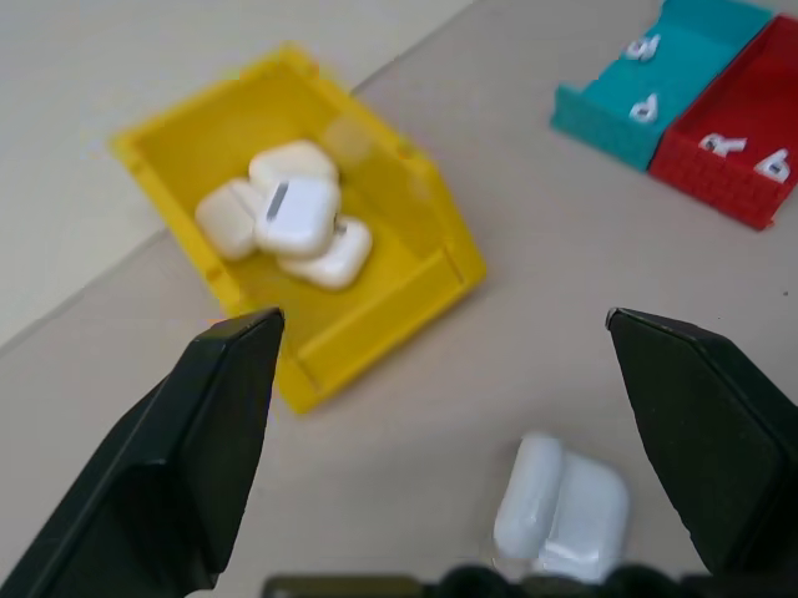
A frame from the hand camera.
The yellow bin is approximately 10.9 centimeters in width.
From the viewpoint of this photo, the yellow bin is 23.5 centimeters away.
